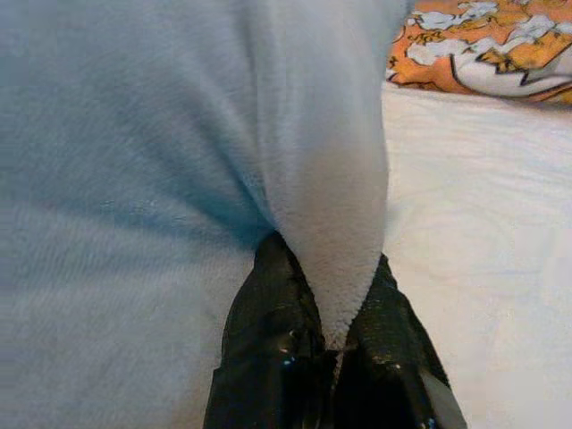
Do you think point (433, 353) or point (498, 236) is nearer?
point (433, 353)

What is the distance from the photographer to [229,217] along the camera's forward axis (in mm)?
91

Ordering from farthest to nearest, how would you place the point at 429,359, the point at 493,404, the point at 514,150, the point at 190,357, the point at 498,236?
the point at 514,150 → the point at 498,236 → the point at 493,404 → the point at 190,357 → the point at 429,359

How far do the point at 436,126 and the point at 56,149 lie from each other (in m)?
0.521

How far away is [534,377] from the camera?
0.749 ft

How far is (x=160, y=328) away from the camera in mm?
83

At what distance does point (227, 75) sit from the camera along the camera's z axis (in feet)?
0.263

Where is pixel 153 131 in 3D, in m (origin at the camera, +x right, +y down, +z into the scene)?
(-0.028, -0.017, 0.078)

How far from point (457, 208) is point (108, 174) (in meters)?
0.352

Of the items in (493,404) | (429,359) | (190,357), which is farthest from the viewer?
(493,404)

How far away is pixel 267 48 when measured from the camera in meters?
0.083

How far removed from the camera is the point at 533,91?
499 millimetres

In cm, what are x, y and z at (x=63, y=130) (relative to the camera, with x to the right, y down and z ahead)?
(-4.4, -1.6, 7.2)

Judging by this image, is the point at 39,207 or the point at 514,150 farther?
the point at 514,150

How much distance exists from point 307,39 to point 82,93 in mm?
51

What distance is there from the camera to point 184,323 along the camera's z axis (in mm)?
85

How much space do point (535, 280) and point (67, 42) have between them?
1.096 feet

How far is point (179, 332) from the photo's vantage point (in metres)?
0.084

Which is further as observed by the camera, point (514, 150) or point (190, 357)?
point (514, 150)

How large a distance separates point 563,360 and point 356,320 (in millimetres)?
252

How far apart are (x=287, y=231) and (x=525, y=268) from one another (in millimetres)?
298

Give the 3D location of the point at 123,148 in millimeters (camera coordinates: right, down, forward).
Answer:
(-34, -14, 77)

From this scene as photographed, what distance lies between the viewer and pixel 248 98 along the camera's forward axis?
8.2cm
